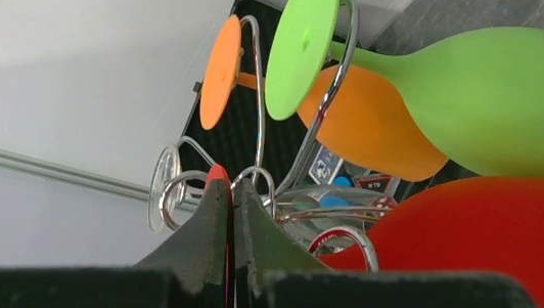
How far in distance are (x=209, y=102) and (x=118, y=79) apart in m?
0.59

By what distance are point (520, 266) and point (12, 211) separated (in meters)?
1.01

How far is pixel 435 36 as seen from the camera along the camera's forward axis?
615 millimetres

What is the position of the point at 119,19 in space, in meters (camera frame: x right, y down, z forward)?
(-0.256, -0.225, 0.713)

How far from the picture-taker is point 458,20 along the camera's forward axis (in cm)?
58.6

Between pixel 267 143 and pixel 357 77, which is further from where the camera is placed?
pixel 267 143

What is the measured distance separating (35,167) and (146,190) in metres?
0.27

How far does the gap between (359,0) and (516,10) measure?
25.7cm

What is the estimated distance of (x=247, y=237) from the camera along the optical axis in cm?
9.4

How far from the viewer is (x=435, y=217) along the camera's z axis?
164 millimetres

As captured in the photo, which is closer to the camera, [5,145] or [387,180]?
[387,180]

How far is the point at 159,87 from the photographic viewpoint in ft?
2.77

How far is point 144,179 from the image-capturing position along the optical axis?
1.08 m

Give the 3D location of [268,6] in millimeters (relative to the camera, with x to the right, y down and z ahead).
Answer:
(-6, -225, 666)

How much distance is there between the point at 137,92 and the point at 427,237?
77.3cm

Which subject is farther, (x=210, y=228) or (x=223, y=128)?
(x=223, y=128)

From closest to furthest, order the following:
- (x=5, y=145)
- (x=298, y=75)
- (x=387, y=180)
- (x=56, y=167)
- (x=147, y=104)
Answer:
(x=298, y=75) → (x=387, y=180) → (x=147, y=104) → (x=5, y=145) → (x=56, y=167)

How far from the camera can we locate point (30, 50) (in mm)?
747

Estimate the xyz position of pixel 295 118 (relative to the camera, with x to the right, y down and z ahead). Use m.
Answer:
(0.035, -0.058, 0.714)

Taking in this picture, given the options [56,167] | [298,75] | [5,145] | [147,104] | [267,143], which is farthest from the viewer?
[56,167]

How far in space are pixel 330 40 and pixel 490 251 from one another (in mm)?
93

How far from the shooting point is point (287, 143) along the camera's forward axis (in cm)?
72.2

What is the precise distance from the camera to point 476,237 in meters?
0.16
